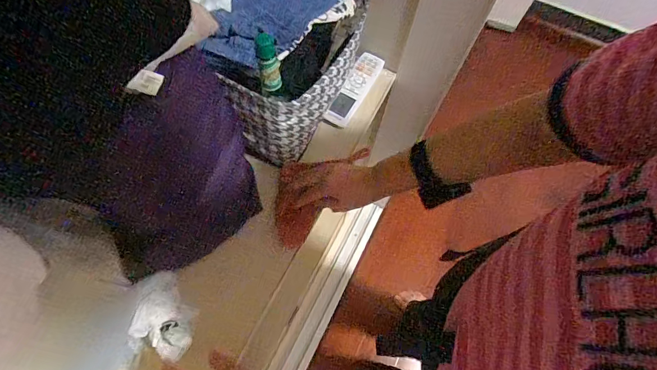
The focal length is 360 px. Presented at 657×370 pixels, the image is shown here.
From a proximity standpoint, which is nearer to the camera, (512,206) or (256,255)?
(256,255)

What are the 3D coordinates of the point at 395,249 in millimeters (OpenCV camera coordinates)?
(231, 221, 1245)

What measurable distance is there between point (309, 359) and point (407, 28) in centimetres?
98.9

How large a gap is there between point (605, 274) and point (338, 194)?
36.4cm

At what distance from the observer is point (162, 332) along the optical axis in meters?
0.46

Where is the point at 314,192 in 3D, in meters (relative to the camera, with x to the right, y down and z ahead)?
(-0.021, 0.011, 0.556)

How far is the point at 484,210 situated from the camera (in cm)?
117.4

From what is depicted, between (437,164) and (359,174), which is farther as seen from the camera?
(359,174)

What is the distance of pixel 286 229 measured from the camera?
566 mm

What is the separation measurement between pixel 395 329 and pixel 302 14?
104.9 cm

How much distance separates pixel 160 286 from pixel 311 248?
2.330 ft

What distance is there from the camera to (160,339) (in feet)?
1.51

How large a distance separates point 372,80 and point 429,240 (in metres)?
0.73

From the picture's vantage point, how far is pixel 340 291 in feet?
4.01

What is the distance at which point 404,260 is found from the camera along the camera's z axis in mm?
1252

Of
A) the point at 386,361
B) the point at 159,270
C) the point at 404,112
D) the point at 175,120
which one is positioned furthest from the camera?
the point at 386,361

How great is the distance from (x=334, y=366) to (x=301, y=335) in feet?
0.47

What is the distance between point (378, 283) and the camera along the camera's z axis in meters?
1.25

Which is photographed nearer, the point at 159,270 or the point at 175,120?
the point at 175,120

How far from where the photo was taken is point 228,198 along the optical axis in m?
0.55

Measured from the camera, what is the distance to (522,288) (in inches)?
11.29

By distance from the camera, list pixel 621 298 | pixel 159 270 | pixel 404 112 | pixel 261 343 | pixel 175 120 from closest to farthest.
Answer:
pixel 621 298
pixel 175 120
pixel 159 270
pixel 404 112
pixel 261 343

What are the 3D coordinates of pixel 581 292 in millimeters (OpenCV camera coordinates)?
(163, 69, 234)
